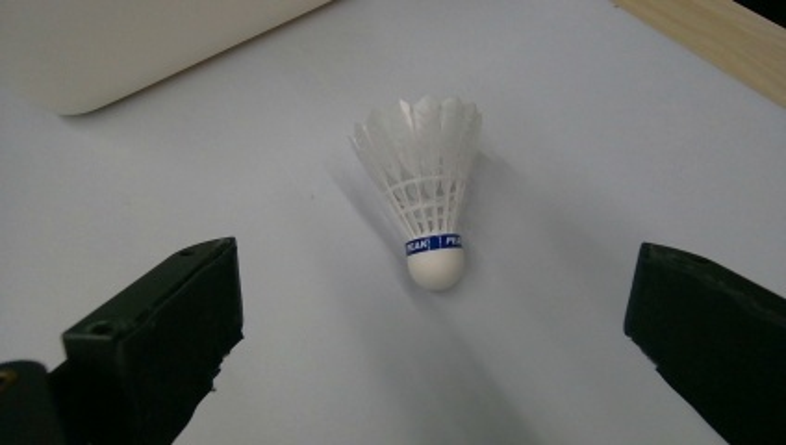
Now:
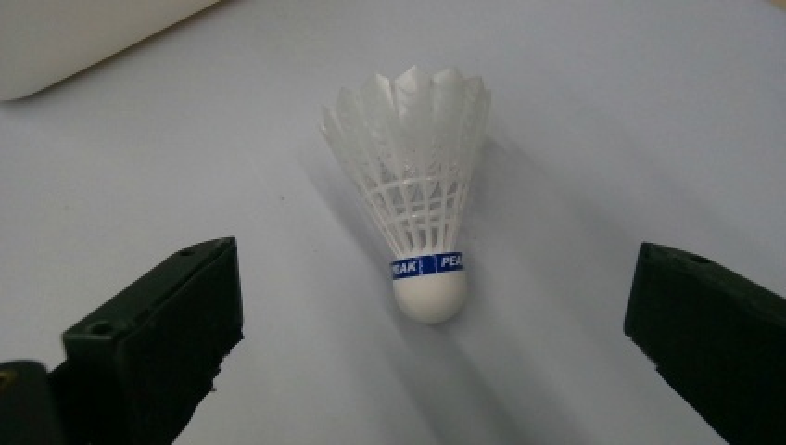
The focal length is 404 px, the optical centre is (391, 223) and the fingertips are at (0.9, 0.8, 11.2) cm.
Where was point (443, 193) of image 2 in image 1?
[447, 189]
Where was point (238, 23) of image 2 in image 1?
[270, 54]
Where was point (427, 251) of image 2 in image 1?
[434, 233]
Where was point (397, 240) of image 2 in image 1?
[411, 225]
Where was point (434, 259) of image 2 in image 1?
[439, 239]
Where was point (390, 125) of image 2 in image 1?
[408, 137]
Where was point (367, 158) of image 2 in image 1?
[391, 162]
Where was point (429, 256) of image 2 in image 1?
[435, 236]
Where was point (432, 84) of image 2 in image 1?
[440, 108]
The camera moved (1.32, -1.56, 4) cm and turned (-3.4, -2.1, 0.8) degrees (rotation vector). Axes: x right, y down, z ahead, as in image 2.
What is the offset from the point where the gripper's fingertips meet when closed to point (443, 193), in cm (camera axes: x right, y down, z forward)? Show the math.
Match in image 1: (447, 189)
Lens distortion: small
Without the rotation = (447, 189) rotated by (3.4, 2.1, -0.8) degrees = (462, 164)
Disparity in y = 164 - 193 = -29 px
Pixels from centre = 164 - 223 = -59 px
Depth = (focal length × move down - pixels from centre × move ahead) / disparity = (404 × (-1.56) - (-59) × 4) / (-29) = (-630.24 - (-236)) / (-29) = -394.24 / (-29) = 13.6 cm
Right of the camera = (x - centre x) × depth / focal length = (443 - 391) × 13.6 / 404 = 1.8 cm
Down from the camera = (y - centre y) × depth / focal length = (193 - 223) × 13.6 / 404 = -1.0 cm
Offset = (right, down, depth) - fingertips = (1.8, -1.0, 13.6) - (0.9, 0.8, 11.2) = (0.9, -1.8, 2.4) cm
Between the fingers? no
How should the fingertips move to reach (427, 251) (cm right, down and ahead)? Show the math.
Match in image 1: (434, 233)
Lens distortion: small
Without the rotation = (434, 233) rotated by (3.4, 2.1, -0.8) degrees = (449, 208)
Disparity in y = 208 - 251 = -43 px
Pixels from centre = 208 - 223 = -15 px
Depth = (focal length × move down - pixels from centre × move ahead) / disparity = (404 × (-1.56) - (-15) × 4) / (-43) = (-630.24 - (-60)) / (-43) = -570.24 / (-43) = 13.3 cm
Right of the camera = (x - centre x) × depth / focal length = (427 - 391) × 13.3 / 404 = 1.2 cm
Down from the camera = (y - centre y) × depth / focal length = (251 - 223) × 13.3 / 404 = 0.9 cm
Offset = (right, down, depth) - fingertips = (1.2, 0.9, 13.3) - (0.9, 0.8, 11.2) = (0.3, 0.1, 2.1) cm
Between the fingers? no
